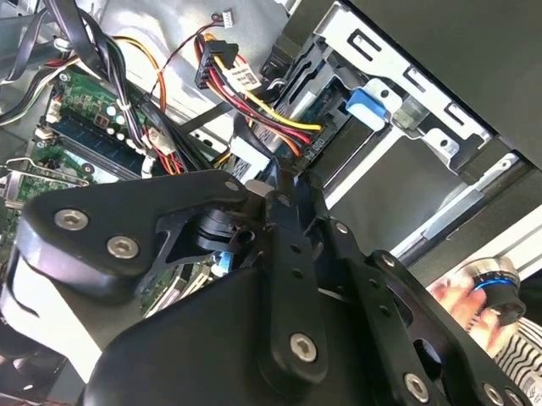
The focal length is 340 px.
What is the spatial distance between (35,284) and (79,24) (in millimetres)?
142

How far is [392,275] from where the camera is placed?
0.362 ft

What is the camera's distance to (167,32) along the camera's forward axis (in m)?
0.267

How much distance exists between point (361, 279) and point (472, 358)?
3.3 centimetres

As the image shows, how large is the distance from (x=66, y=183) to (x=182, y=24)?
0.181m

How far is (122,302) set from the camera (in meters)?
0.069

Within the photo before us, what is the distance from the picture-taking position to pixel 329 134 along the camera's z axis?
0.141 m

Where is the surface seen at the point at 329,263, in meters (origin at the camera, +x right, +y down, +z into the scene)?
(0.019, 0.020, 0.109)

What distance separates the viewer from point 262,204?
0.118 meters

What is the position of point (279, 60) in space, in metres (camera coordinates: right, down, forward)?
(0.008, -0.104, 0.247)

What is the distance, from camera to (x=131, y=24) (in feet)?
0.866

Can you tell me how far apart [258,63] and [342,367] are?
258mm

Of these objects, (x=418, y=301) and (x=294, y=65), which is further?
(x=294, y=65)

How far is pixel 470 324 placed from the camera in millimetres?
358

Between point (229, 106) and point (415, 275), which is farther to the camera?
point (229, 106)

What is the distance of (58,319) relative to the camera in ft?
0.218
